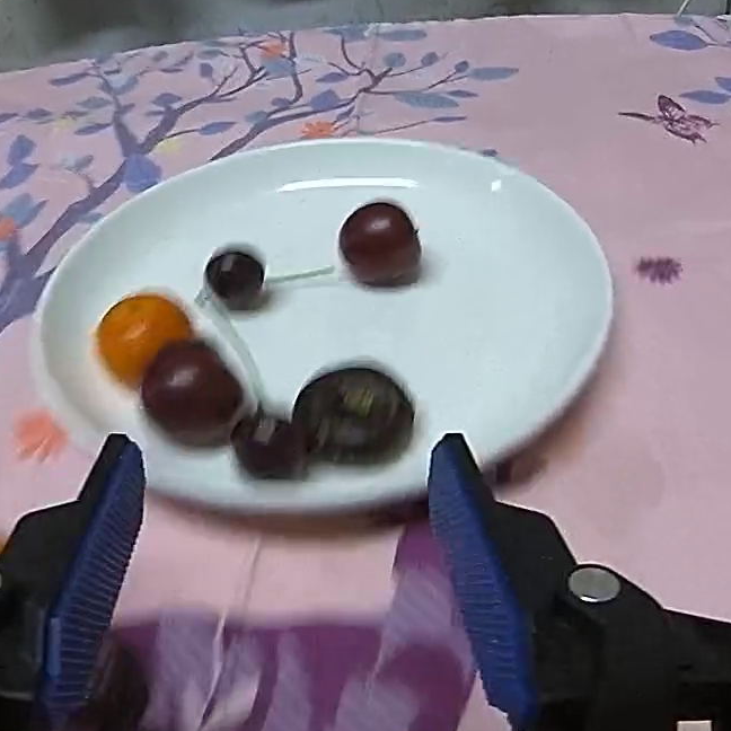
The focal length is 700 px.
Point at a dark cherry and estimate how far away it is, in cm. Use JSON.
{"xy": [381, 247], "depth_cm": 31.5}
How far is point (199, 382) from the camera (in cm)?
24.6
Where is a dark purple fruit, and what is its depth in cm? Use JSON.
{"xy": [355, 415], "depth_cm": 24.1}
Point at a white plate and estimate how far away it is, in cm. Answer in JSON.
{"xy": [500, 328], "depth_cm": 29.6}
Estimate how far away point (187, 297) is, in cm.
34.8
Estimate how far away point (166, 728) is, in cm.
17.8
